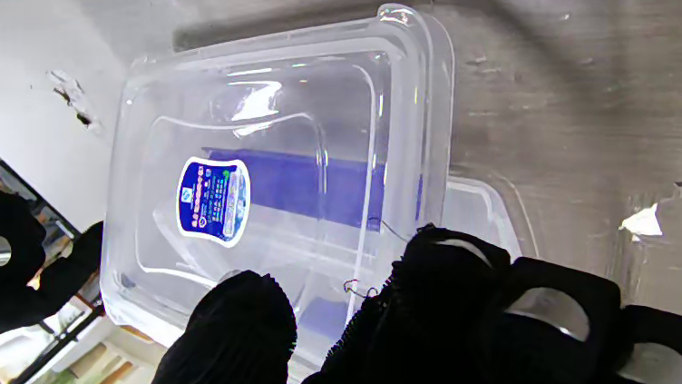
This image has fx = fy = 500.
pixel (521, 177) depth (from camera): 196 mm
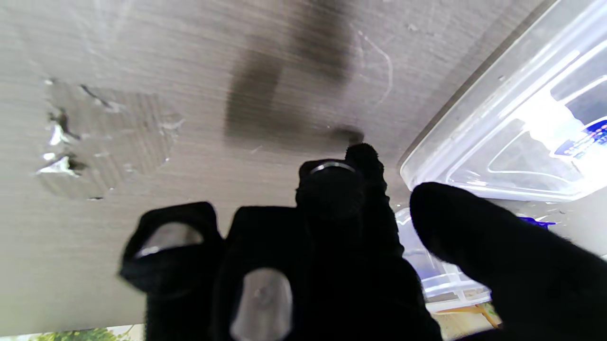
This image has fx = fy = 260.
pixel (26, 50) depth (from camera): 80 mm
